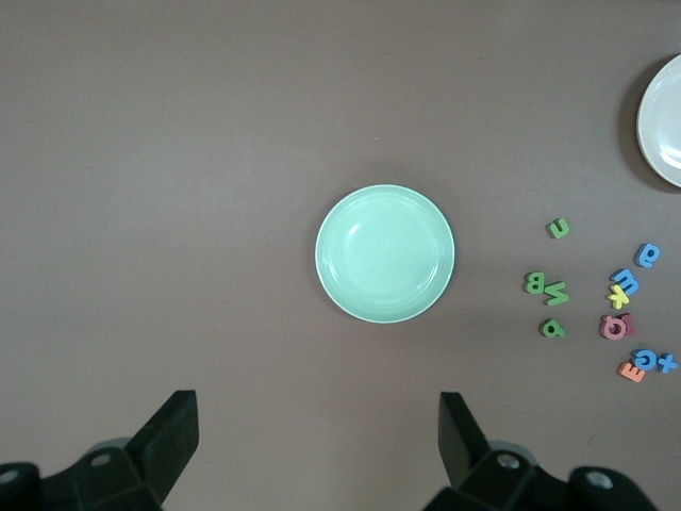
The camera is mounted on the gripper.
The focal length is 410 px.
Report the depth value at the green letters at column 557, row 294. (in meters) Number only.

0.61

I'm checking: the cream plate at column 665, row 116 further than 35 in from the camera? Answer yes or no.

no

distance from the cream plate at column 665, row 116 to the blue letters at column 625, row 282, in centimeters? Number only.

24

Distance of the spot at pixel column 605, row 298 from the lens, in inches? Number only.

24

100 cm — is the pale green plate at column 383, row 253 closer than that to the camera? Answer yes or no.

yes

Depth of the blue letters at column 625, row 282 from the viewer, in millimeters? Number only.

610

